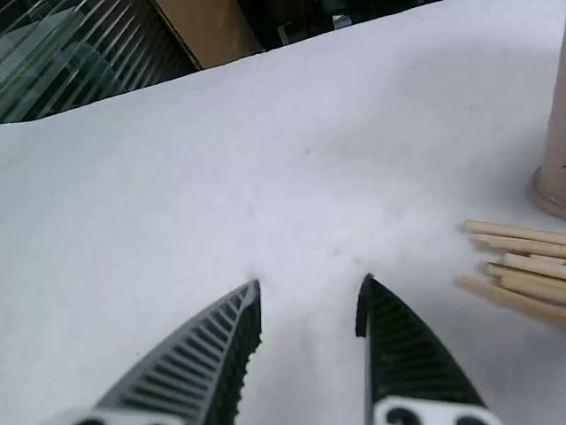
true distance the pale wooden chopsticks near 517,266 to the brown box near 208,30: 94.5 centimetres
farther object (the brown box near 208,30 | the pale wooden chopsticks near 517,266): The brown box
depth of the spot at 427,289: 19.0 centimetres
